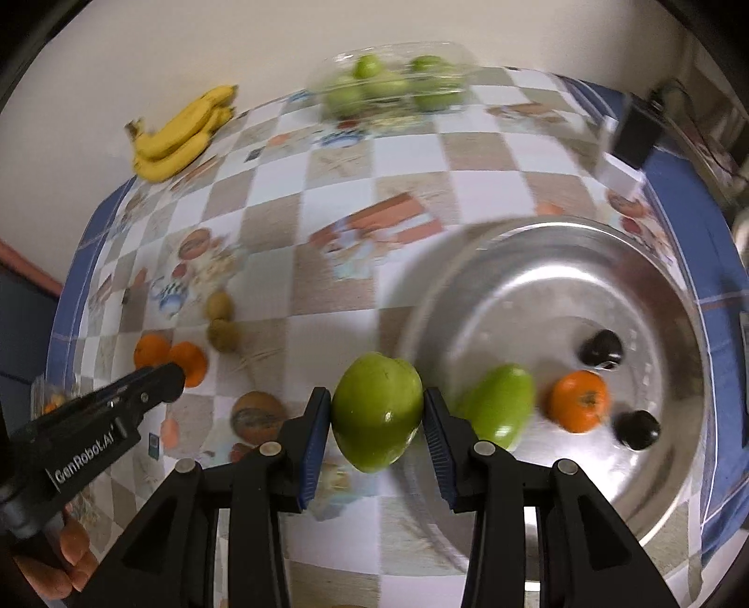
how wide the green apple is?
About 0.037 m, judging by the image.
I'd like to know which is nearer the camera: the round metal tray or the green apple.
The green apple, it seems.
